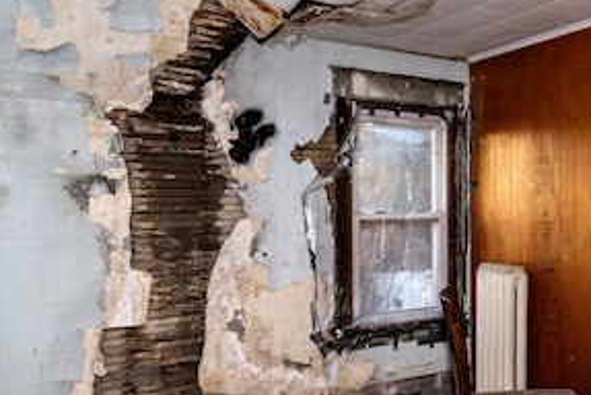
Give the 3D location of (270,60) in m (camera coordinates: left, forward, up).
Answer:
(0.13, 3.51, 0.81)

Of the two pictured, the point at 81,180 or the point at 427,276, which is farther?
the point at 427,276

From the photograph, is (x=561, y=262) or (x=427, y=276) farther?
(x=427, y=276)

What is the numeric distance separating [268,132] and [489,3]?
4.66 feet

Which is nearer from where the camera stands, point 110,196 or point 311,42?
point 110,196

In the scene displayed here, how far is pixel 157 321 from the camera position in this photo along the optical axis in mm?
3157

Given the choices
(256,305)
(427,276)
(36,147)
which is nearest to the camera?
(36,147)

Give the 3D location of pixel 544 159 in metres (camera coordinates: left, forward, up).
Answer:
(-1.56, 3.53, 0.24)

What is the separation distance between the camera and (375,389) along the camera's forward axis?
381 centimetres

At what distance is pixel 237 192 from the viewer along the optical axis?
3.39 m

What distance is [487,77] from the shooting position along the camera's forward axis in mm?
4011

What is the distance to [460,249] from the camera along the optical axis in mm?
4072

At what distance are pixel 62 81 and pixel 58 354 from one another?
1.30 metres

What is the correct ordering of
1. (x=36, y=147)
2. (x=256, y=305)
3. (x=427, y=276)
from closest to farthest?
(x=36, y=147) → (x=256, y=305) → (x=427, y=276)

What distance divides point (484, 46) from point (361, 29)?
0.93m

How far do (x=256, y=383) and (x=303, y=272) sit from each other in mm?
690

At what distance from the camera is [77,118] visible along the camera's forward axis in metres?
2.98

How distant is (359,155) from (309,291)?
3.06ft

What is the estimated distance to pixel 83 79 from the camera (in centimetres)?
298

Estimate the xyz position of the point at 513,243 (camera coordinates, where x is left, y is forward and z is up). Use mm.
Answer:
(-1446, 3756, -304)

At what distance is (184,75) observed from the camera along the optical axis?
10.4 feet

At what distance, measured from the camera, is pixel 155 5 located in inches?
121

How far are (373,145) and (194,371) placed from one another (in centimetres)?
178
